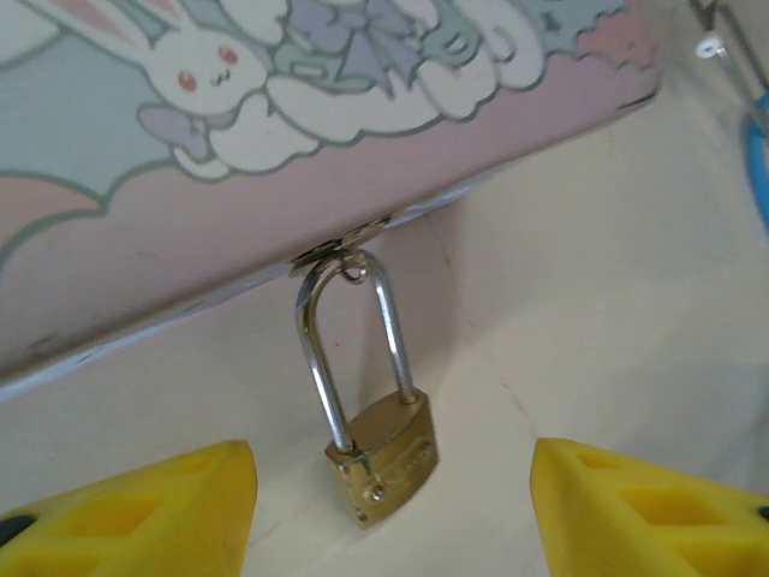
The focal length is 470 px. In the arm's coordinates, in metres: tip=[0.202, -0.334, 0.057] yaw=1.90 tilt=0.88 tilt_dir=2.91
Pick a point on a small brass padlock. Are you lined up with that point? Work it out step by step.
Small brass padlock: at (382, 463)
Where the gripper would land, going straight down: (343, 456)
Gap right in the image ≈ 0.010 m
Gap up in the image ≈ -0.001 m
Image right, in the arm's axes = (cos(yaw), sin(yaw)) = (cos(1.90), sin(1.90)) = (-0.323, 0.946)
Image up, in the arm's axes = (-sin(yaw), cos(yaw)) = (-0.946, -0.323)
Move = gap right * image right + gap up * image up = 0.010 * (-0.323, 0.946) + (-0.001) * (-0.946, -0.323) = (-0.002, 0.010) m
Target = tip + move = (0.202, -0.334) + (-0.002, 0.010) = (0.200, -0.324) m
Length of the move = sqrt((-0.002)^2 + 0.010^2) = 0.010 m
Lined up (within 0.02 m)? 0.010 < 0.02, so yes
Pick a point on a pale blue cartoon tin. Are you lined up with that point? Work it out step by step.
Pale blue cartoon tin: at (240, 156)
Where the gripper would land, going straight down: (343, 456)
Gap right in the image ≈ -0.042 m
Gap up in the image ≈ 0.039 m
Image right, in the arm's axes = (cos(yaw), sin(yaw)) = (cos(1.90), sin(1.90)) = (-0.323, 0.946)
Image up, in the arm's axes = (-sin(yaw), cos(yaw)) = (-0.946, -0.323)
Move = gap right * image right + gap up * image up = -0.042 * (-0.323, 0.946) + 0.039 * (-0.946, -0.323) = (-0.023, -0.052) m
Target = tip + move = (0.202, -0.334) + (-0.023, -0.052) = (0.179, -0.386) m
Length of the move = sqrt((-0.023)^2 + (-0.052)^2) = 0.057 m
Lined up (within 0.02 m)? 0.057 >= 0.02, so no
